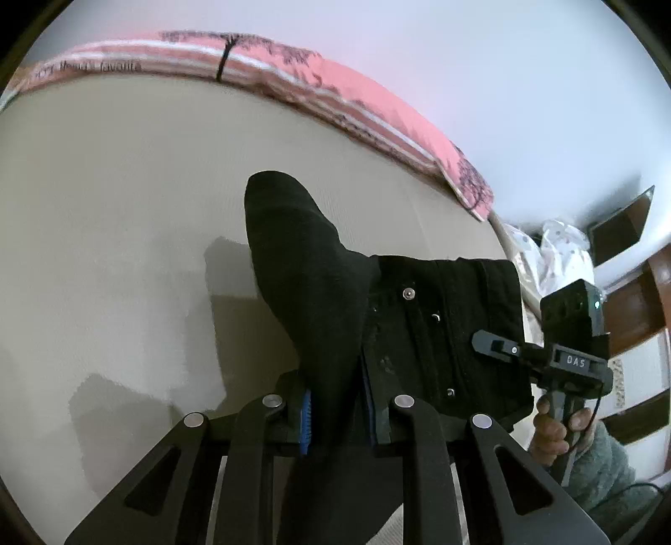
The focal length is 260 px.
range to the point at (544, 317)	22 cm
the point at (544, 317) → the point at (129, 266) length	40 cm
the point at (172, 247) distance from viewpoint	16 cm
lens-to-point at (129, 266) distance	14 cm
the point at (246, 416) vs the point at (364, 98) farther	The point at (364, 98)
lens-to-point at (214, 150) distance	21 cm
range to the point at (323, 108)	31 cm
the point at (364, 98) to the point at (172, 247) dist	32 cm
